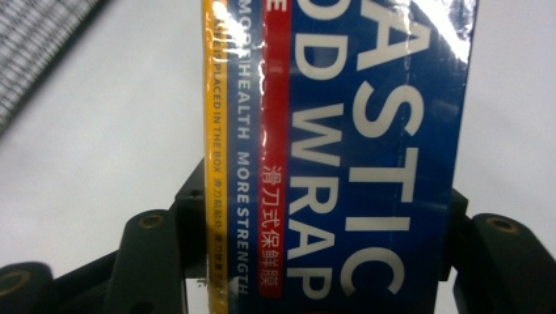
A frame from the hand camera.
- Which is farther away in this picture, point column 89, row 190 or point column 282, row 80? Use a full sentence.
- Out of point column 89, row 190 and point column 282, row 80, the one further from the camera is point column 89, row 190.
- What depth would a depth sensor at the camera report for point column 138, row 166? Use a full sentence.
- The camera sees point column 138, row 166 at a depth of 223 mm.
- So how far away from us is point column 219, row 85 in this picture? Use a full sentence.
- Relative to the camera, point column 219, row 85 sits at a depth of 53 mm.
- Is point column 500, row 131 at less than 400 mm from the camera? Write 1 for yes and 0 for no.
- 1
